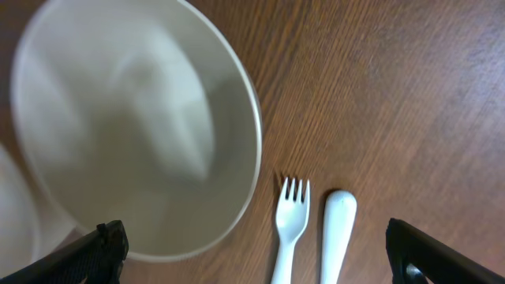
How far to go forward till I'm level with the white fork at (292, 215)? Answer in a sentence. The fingertips would draw level with the white fork at (292, 215) after a forward move of 8.6 centimeters.
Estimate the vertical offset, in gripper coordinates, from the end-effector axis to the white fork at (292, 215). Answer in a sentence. In the end effector's frame, the vertical correction needed to align with the white fork at (292, 215) is 6.5 centimeters down.
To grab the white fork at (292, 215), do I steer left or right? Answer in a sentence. In this image, the white fork at (292, 215) sits on the gripper's right.
